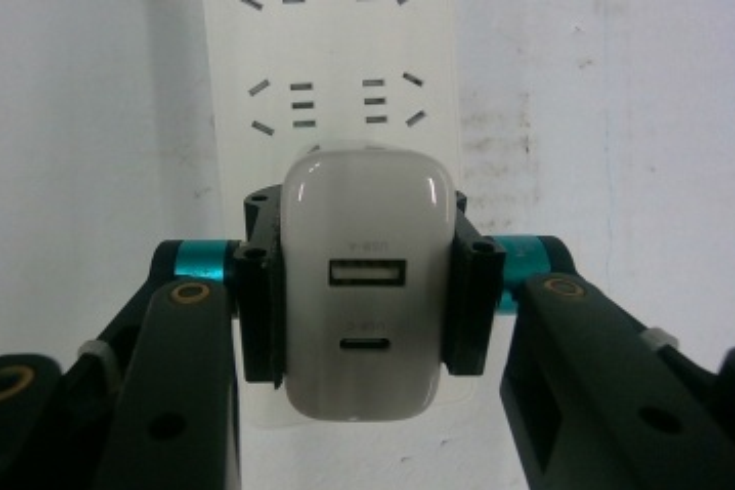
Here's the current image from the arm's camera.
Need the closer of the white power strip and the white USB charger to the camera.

the white USB charger

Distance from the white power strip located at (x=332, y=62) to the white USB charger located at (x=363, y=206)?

8.6 centimeters

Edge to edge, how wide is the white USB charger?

3.3 centimeters

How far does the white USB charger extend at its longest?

5.9 centimeters

